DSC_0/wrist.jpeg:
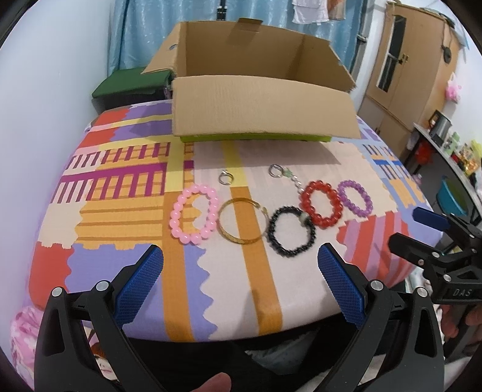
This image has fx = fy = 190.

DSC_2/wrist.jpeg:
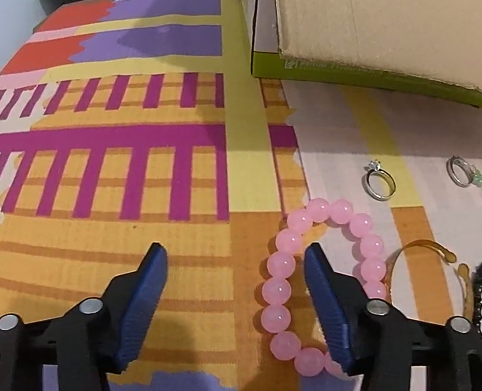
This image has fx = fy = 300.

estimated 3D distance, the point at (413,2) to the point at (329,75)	3.7 inches
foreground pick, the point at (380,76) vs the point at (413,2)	The point at (413,2)
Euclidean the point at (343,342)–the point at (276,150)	4.6 inches
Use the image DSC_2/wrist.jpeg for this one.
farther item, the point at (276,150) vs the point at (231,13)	The point at (231,13)
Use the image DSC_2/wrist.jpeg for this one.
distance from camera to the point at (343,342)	2.8 inches
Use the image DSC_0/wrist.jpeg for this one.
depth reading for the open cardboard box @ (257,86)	9.3 inches
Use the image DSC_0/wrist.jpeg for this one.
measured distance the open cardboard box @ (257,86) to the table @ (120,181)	9.7 inches
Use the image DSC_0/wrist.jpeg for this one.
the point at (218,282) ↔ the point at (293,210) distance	5.2 inches
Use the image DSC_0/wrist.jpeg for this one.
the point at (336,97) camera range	10.3 inches
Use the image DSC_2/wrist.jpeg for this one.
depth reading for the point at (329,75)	8.0 inches
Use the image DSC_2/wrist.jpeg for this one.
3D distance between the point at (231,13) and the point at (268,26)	5.3 inches
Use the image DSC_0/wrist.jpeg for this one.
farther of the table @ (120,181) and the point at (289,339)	The point at (289,339)
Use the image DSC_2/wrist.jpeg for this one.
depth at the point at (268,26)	6.6 inches
